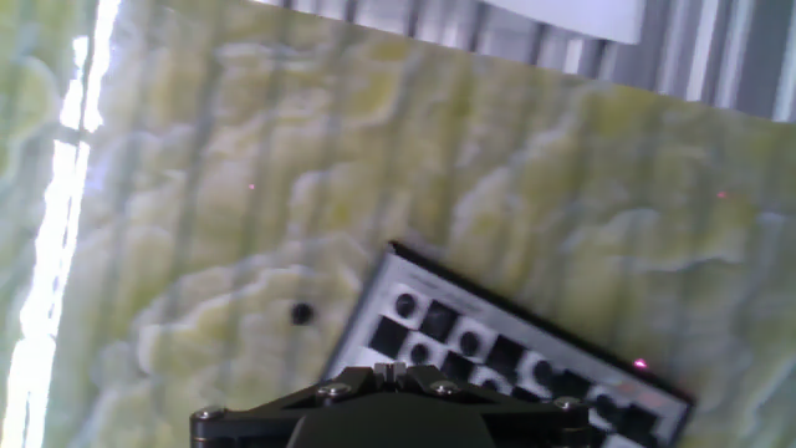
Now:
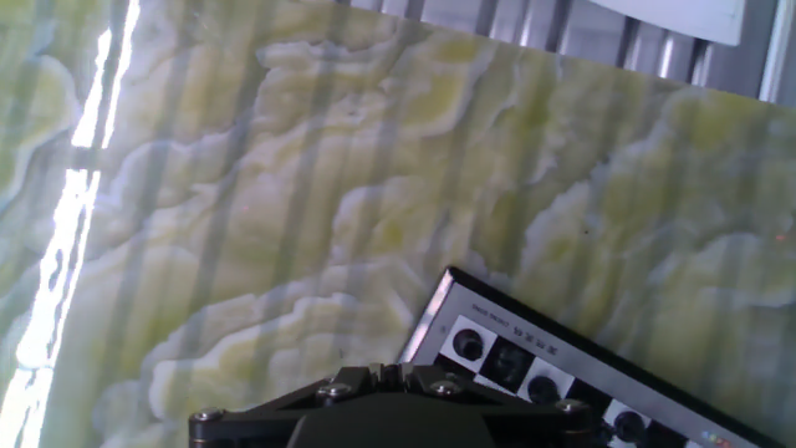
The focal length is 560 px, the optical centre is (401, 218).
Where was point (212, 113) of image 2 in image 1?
[179, 109]
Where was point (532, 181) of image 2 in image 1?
[460, 165]
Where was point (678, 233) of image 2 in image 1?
[585, 209]
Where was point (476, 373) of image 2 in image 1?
[414, 330]
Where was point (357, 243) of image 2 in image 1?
[310, 221]
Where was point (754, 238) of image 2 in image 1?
[652, 213]
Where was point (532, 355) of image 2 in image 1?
[461, 314]
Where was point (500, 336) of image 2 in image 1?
[434, 300]
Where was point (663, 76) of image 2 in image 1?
[573, 72]
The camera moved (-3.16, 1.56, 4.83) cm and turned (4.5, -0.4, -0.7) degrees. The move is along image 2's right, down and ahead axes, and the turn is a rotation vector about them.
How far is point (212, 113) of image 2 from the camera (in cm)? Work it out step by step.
In image 1: (179, 109)
Lens distortion: small
Corrected for the turn = (179, 109) rotated by (-4.5, 0.4, 0.7) degrees = (187, 152)
Shift in y = 152 − 113 = 39 px
Pixels from centre = 152 − 218 = -66 px
Depth = (focal length × move down − pixels from centre × move ahead) ÷ shift = (560 × 1.56 − (-66) × 4.83) ÷ 39 = (873.6 − (-318.78)) ÷ 39 = 1192.38 ÷ 39 = 30.6 cm
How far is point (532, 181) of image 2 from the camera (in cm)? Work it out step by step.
In image 1: (460, 165)
Lens distortion: small
Corrected for the turn = (460, 165) rotated by (-4.5, 0.4, 0.7) degrees = (464, 210)
Shift in x = 464 − 532 = -68 px
Pixels from centre = 464 − 401 = 63 px
Depth = (focal length × move right − pixels from centre × move ahead) ÷ shift = (560 × (-3.16) − 63 × 4.83) ÷ (-68) = (-1769.6 − 304.29) ÷ (-68) = -2073.89 ÷ (-68) = 30.5 cm
